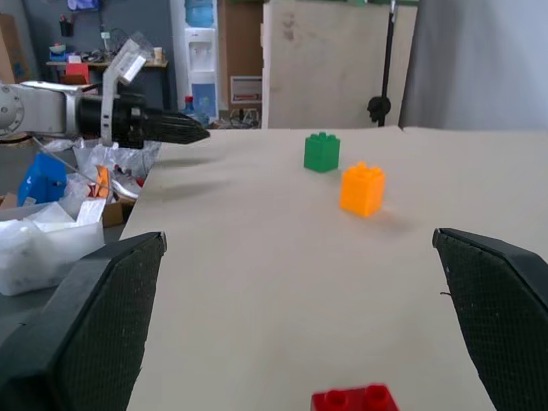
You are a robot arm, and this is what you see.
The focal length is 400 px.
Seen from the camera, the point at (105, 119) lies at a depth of 42.5 cm.
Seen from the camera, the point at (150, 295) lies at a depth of 9.3 cm.
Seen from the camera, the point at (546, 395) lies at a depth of 6.2 cm.
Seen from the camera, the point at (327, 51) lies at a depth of 101.3 cm.
